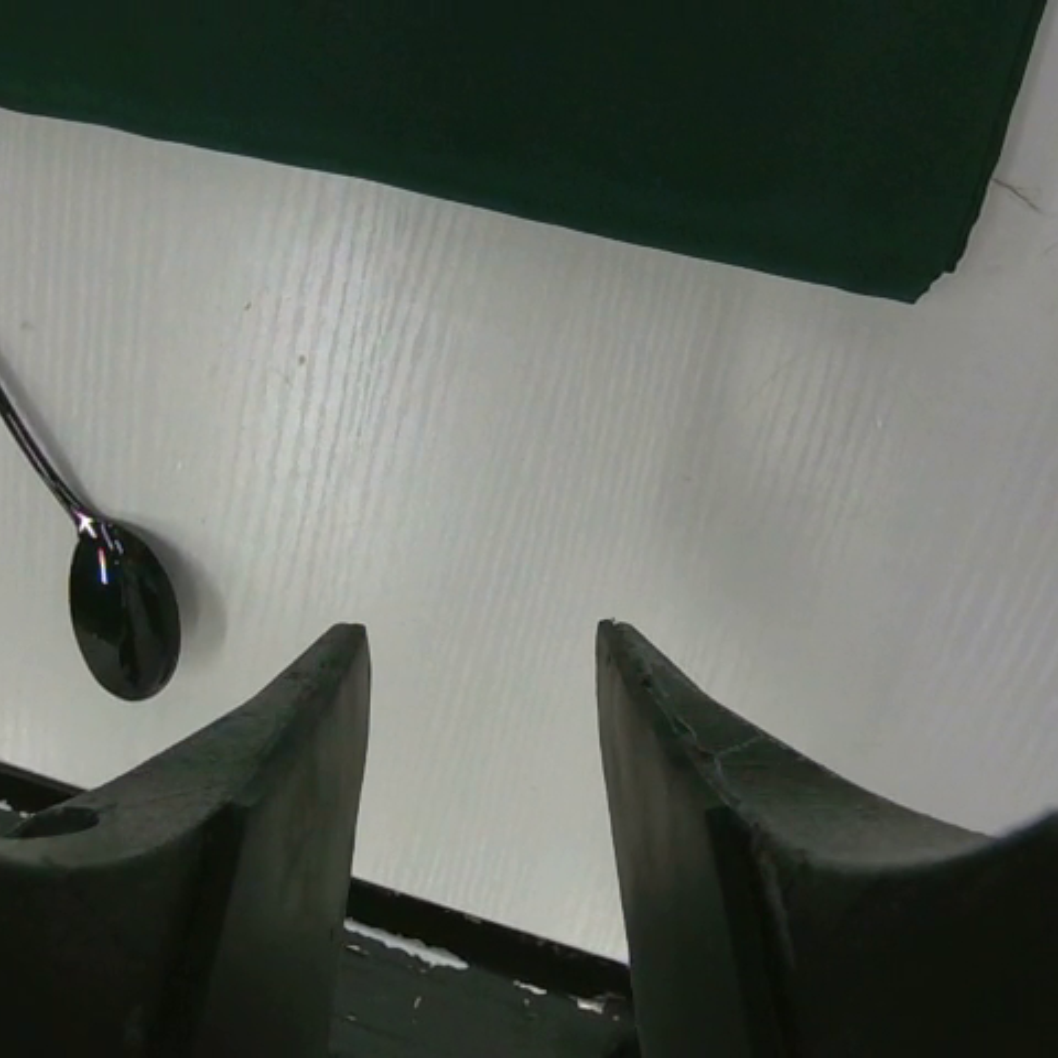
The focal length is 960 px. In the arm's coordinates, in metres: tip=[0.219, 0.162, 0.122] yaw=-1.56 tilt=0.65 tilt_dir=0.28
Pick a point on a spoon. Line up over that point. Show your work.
Spoon: at (120, 589)
Spot straight below the gripper: (568, 484)
Gap right in the image ≈ -0.130 m
Gap up in the image ≈ -0.035 m
Image right, in the arm's axes = (cos(yaw), sin(yaw)) = (cos(-1.56), sin(-1.56)) = (0.011, -1.000)
Image up, in the arm's axes = (-sin(yaw), cos(yaw)) = (1.000, 0.011)
Move = gap right · image right + gap up · image up = -0.130 · (0.011, -1.000) + (-0.035) · (1.000, 0.011) = (-0.036, 0.130) m
Goal = tip + move = (0.219, 0.162) + (-0.036, 0.130) = (0.183, 0.292) m
Distance to move = √((-0.036)² + 0.130²) = 0.135 m
Lined up to begin with (within 0.02 m)? 0.135 ≥ 0.02, so no
